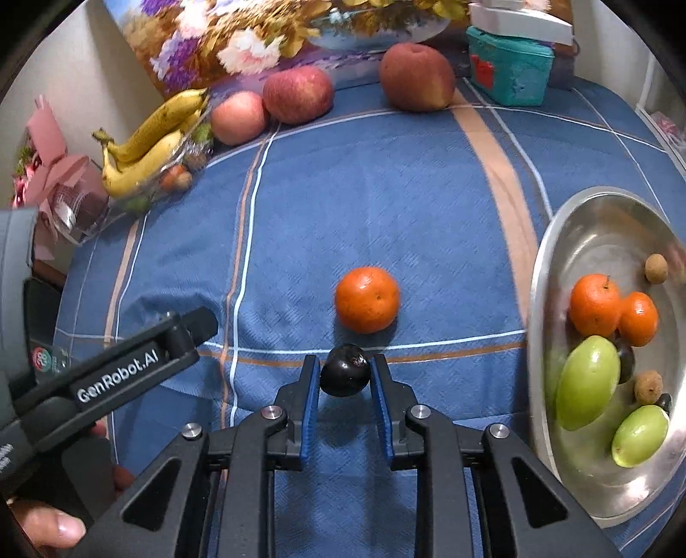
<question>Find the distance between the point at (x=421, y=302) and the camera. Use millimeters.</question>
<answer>153mm</answer>
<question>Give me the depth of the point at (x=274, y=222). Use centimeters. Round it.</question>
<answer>21cm</answer>
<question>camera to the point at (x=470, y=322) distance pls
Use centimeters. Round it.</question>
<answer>14cm</answer>
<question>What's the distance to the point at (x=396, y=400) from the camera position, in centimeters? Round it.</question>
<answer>9cm</answer>
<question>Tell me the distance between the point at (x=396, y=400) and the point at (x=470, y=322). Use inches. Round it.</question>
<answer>3in</answer>
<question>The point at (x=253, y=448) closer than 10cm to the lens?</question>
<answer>yes</answer>
